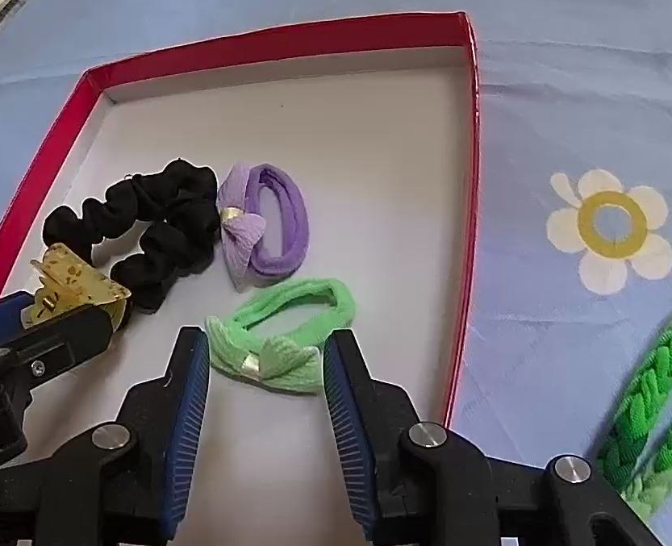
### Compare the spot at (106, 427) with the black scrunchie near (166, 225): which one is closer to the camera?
The spot at (106, 427)

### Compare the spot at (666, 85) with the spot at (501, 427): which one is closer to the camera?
The spot at (501, 427)

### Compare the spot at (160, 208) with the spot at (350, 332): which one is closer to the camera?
The spot at (350, 332)

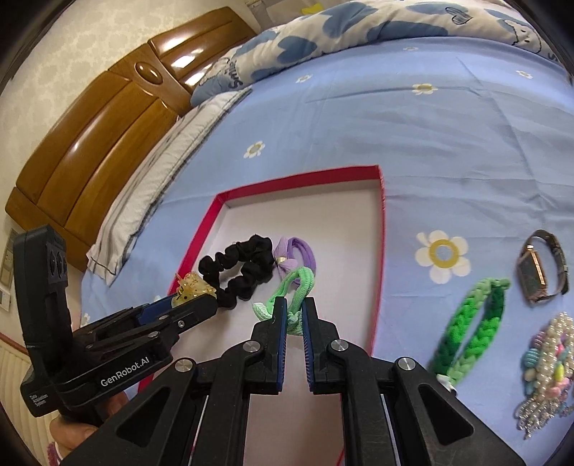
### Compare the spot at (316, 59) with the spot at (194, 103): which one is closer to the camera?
The spot at (316, 59)

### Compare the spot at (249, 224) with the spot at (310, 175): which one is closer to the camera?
The spot at (310, 175)

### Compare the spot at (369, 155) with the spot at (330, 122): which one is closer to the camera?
The spot at (369, 155)

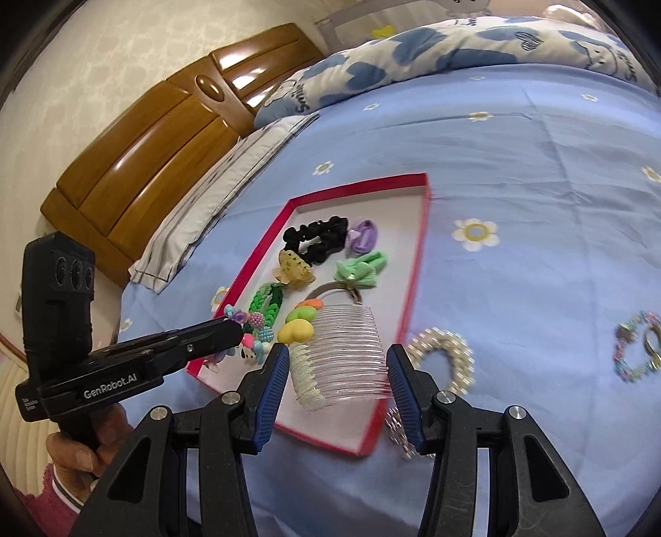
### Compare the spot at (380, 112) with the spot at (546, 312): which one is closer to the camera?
The spot at (546, 312)

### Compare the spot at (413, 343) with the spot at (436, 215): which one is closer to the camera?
The spot at (413, 343)

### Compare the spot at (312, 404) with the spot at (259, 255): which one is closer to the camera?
The spot at (312, 404)

